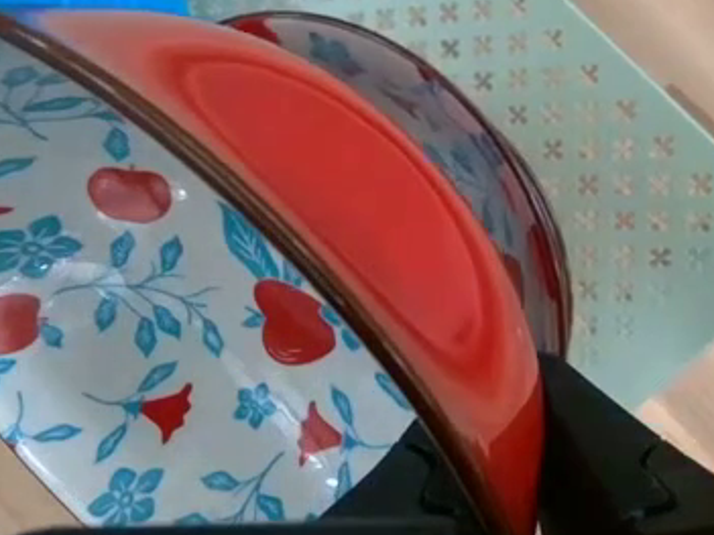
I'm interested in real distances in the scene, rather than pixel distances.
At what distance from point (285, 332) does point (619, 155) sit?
0.391 ft

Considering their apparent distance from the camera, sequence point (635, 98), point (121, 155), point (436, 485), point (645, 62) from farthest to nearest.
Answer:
1. point (645, 62)
2. point (635, 98)
3. point (121, 155)
4. point (436, 485)

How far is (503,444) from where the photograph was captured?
0.073 meters

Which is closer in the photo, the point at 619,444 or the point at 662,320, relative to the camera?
the point at 619,444

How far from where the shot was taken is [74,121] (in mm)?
136

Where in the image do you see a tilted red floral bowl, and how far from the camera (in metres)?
[155, 251], 0.157 metres

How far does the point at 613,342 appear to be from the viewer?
208 mm

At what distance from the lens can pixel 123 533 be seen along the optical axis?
0.037 m

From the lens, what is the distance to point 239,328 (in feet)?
0.519

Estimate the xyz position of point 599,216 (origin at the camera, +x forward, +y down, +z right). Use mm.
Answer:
(205, -16, 78)

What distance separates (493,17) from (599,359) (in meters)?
0.117

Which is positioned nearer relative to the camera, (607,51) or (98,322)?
(98,322)

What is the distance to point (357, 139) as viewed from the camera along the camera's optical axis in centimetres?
9.1

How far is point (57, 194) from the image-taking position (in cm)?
15.0

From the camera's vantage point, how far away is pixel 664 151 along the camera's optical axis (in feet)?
0.636

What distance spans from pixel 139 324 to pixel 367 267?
10.2 centimetres

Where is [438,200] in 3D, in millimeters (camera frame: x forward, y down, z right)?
(94, -10, 12)

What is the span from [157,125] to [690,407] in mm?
330
